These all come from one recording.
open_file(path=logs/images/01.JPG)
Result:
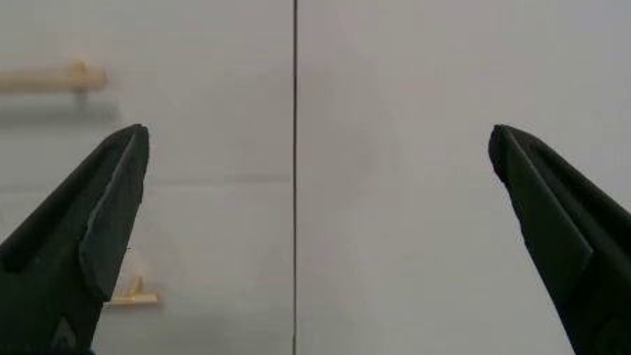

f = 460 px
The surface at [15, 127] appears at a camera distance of 32.0 cm.
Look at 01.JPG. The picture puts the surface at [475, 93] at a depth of 36.6 cm.
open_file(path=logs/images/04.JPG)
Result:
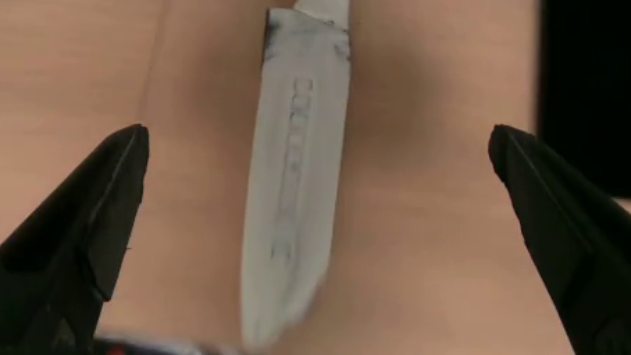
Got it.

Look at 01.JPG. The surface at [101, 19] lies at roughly 27.9 cm from the camera.
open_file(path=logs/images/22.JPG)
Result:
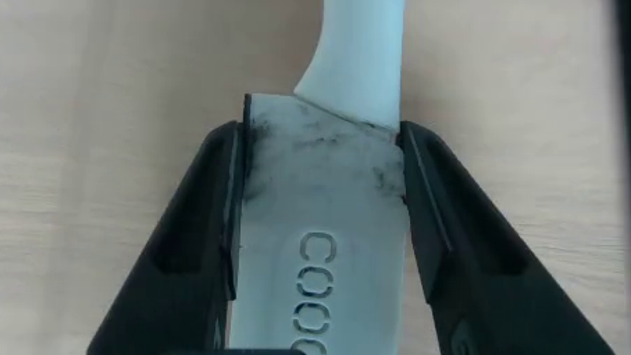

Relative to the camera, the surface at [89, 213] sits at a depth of 15.8 cm.
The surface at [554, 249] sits 15.9 cm from the camera.
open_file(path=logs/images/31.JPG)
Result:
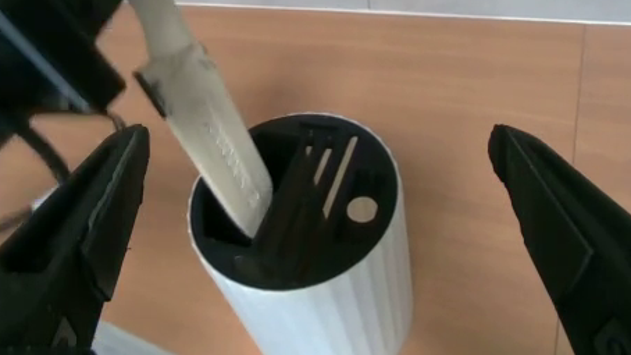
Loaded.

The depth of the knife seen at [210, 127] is 27.1 cm.
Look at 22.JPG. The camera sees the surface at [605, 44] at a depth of 17.1 cm.
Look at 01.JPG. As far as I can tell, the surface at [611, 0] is 32.8 cm from the camera.
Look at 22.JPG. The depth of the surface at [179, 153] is 16.2 cm.
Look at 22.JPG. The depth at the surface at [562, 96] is 16.8 cm.
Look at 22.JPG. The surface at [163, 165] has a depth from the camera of 16.1 cm.
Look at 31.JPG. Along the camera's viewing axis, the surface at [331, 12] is 77.2 cm out.
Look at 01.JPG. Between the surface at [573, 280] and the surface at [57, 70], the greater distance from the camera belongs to the surface at [57, 70].
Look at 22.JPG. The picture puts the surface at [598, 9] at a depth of 17.4 cm.
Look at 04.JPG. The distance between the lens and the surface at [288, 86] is 20.7 cm.
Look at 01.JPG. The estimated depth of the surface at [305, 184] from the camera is 40.3 cm.
